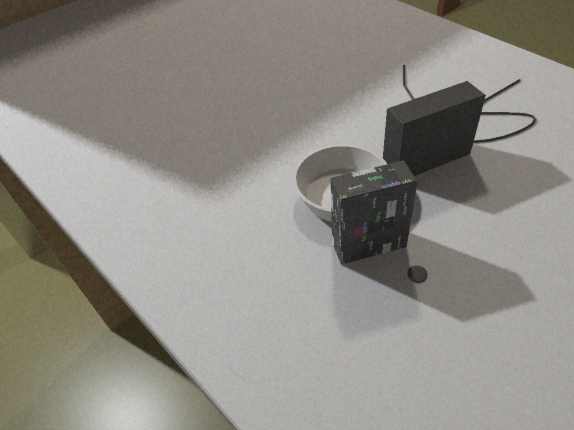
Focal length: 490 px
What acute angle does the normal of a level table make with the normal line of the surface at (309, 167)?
approx. 68°
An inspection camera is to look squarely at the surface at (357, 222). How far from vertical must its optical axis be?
approx. 90°
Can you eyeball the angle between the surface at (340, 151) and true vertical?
approx. 23°
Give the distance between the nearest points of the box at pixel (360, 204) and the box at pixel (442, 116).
approx. 68mm
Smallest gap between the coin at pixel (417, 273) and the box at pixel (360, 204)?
approx. 25mm
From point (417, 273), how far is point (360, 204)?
approx. 103mm
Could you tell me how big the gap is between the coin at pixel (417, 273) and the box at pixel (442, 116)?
approx. 122mm
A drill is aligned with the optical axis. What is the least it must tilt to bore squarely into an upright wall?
approx. 47°
